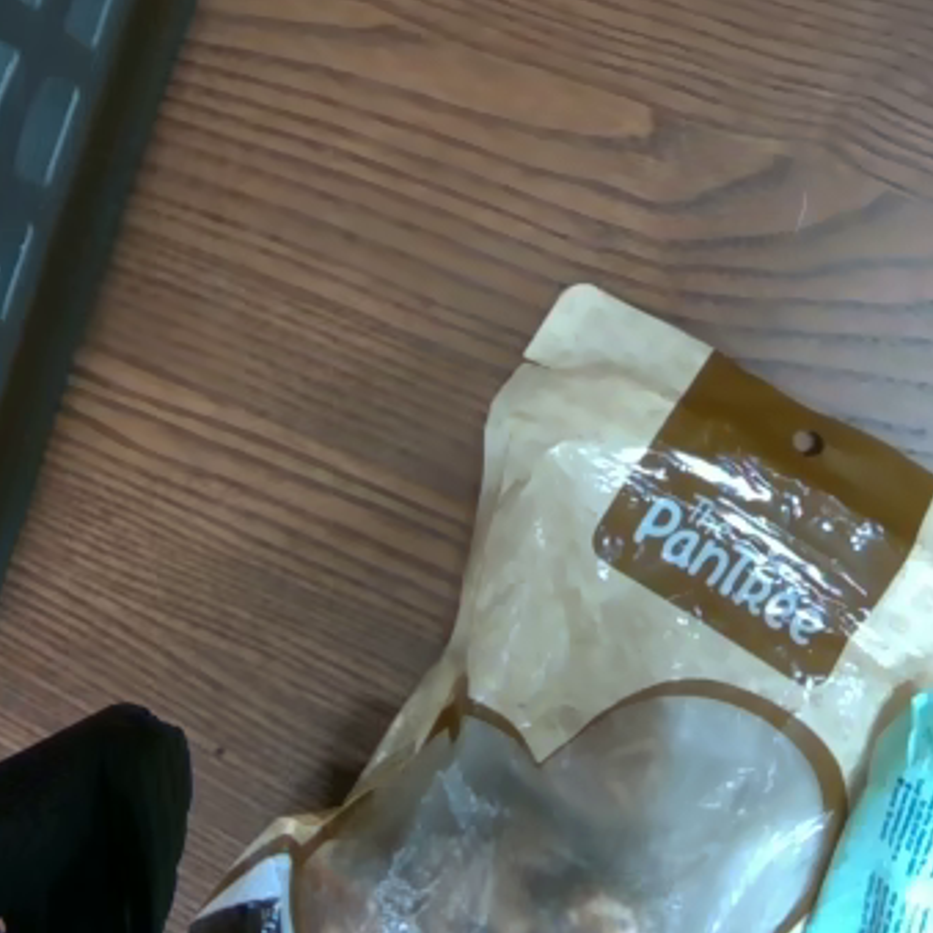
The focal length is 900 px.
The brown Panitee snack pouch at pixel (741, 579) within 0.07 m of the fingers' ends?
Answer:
no
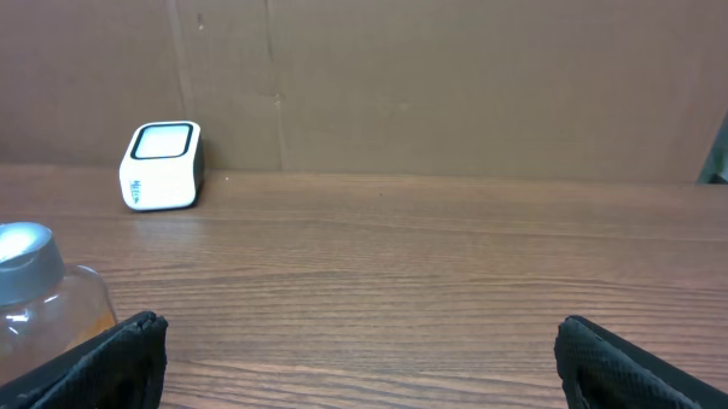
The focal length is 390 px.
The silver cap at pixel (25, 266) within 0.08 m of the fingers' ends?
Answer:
no
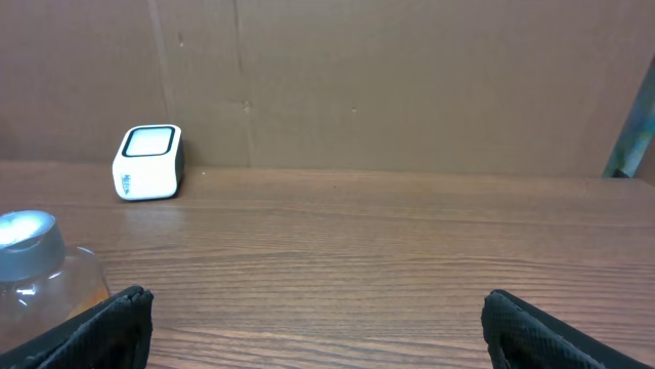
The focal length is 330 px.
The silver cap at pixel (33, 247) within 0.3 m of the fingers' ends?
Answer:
yes
